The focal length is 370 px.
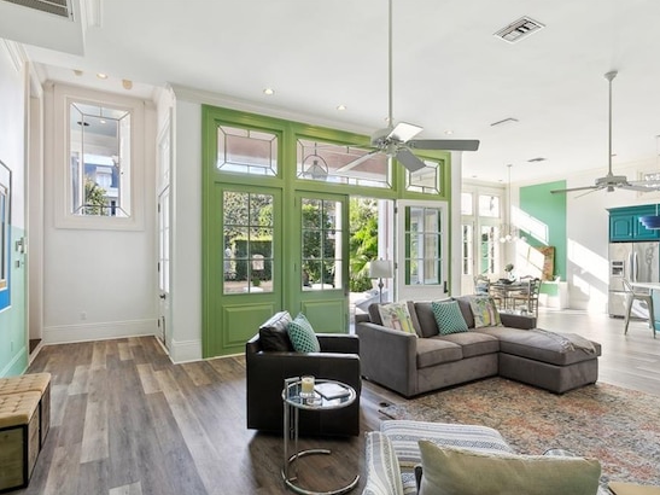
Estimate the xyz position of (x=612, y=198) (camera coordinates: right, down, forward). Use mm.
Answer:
(6484, -1123, 8926)

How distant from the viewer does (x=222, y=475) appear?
7.54 feet

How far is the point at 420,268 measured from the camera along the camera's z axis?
255 inches

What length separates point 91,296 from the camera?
5585 mm

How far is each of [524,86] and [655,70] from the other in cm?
127

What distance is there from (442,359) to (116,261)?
5.11 meters

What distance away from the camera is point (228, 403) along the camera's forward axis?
3.39 m

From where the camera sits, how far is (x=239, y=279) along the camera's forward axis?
5.04 m

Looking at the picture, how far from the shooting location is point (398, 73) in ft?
13.9

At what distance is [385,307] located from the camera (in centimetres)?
421

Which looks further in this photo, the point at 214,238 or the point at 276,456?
the point at 214,238

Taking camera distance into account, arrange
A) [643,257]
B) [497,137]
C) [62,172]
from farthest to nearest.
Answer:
[643,257], [497,137], [62,172]

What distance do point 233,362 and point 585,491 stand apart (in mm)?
4192

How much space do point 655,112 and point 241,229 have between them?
20.1 feet

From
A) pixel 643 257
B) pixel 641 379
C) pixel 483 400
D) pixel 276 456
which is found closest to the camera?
pixel 276 456

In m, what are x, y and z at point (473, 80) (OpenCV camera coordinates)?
(1.68, -1.96, 4.47)

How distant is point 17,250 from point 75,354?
1.73 m

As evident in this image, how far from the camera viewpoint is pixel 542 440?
2880 millimetres

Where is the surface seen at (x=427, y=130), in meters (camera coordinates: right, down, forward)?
(1.61, -1.93, 6.25)

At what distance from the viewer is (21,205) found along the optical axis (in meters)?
4.03

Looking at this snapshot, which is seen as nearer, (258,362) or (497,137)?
(258,362)

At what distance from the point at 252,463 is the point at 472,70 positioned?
4389mm
